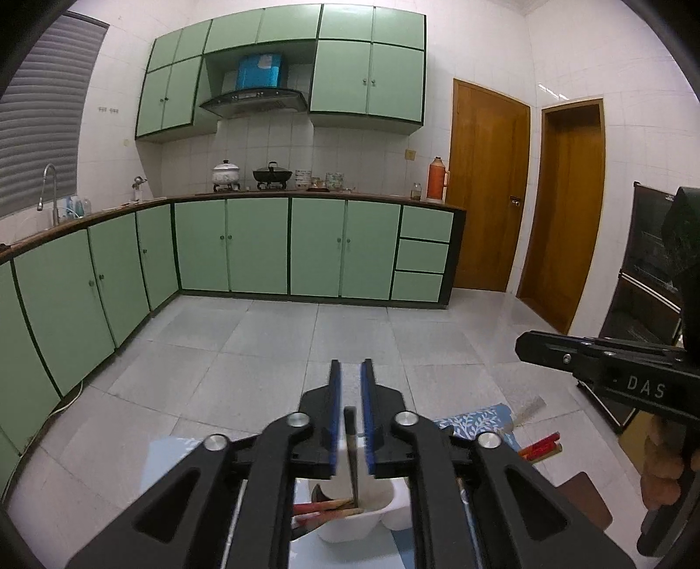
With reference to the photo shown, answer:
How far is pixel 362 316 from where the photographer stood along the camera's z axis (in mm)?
1820

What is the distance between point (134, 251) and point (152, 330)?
1.709 ft

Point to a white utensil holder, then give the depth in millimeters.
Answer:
[372,521], 172 millimeters

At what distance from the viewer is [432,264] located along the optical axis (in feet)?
6.041

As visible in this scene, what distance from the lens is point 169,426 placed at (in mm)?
806

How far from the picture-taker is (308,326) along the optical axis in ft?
5.396

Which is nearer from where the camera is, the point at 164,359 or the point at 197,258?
the point at 164,359

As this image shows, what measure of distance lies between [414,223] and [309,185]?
76.8 centimetres

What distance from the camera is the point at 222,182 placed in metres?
1.749

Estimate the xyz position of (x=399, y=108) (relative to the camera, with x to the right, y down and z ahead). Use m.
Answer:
(0.335, -1.286, 1.476)

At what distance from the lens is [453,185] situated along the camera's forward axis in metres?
2.118

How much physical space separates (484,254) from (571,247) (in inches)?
35.35

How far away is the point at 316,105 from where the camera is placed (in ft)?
4.780

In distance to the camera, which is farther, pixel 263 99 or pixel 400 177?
pixel 400 177

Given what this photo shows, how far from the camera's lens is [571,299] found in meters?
1.734

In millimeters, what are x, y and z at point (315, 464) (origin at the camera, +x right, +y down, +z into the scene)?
(-10, 47, 64)

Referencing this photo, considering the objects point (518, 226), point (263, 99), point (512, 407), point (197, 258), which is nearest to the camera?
point (512, 407)

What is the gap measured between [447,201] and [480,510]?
2.461m

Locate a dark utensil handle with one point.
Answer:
[351, 442]
